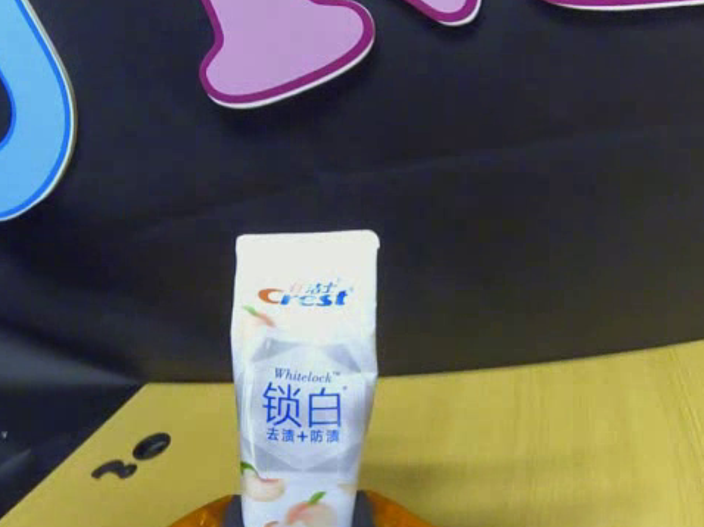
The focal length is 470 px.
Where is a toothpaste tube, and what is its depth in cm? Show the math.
Location: (307, 273)
Opposite edges: (240, 451), (361, 453)
Apparent span = √((361 - 240)² + (453 - 451)²) = 121 px
Physical span ≈ 3.1 cm
Depth = focal length × physical span / apparent span = 470 × 3.1 / 121 = 12.0 cm
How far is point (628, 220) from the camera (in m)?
0.27
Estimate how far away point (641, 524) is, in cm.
20.4
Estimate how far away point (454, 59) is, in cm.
24.2
